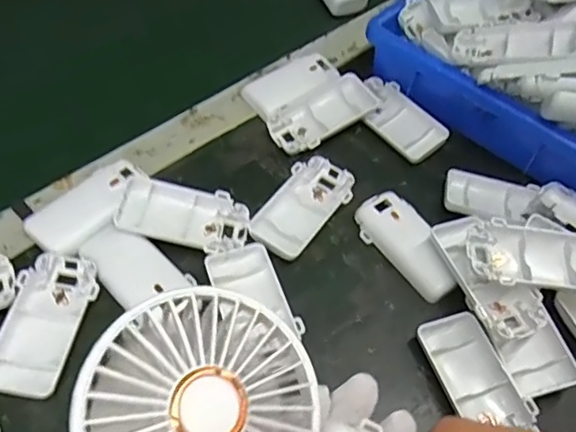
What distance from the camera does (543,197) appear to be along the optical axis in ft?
1.488

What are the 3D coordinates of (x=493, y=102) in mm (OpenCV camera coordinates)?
(168, -93, 471)

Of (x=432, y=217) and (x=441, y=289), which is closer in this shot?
(x=441, y=289)

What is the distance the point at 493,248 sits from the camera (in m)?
0.417

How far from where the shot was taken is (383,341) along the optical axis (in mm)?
402

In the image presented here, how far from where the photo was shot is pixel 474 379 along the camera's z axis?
375mm

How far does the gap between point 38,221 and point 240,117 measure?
19.2 cm

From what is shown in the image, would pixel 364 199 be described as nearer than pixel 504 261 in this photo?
No

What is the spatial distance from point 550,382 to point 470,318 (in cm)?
6.4

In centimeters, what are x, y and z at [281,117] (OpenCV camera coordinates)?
(-0.6, -8.7, 50.9)

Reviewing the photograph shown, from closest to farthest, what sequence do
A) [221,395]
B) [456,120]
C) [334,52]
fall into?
[221,395] → [456,120] → [334,52]

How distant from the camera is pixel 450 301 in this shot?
1.375 feet

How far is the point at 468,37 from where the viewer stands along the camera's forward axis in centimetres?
50.0

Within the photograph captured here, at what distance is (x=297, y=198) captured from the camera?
1.520 ft

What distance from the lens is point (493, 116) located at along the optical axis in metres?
0.486

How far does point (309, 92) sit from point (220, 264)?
0.199 metres

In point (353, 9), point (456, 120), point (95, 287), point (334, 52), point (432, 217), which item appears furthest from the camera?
point (353, 9)

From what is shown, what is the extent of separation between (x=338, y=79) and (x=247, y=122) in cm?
9.6

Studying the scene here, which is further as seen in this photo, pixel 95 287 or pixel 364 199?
pixel 364 199

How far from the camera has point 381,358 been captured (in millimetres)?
394

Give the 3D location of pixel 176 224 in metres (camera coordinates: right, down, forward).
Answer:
(-0.084, 0.006, 0.432)

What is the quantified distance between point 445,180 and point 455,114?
6.8 cm

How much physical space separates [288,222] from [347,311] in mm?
83
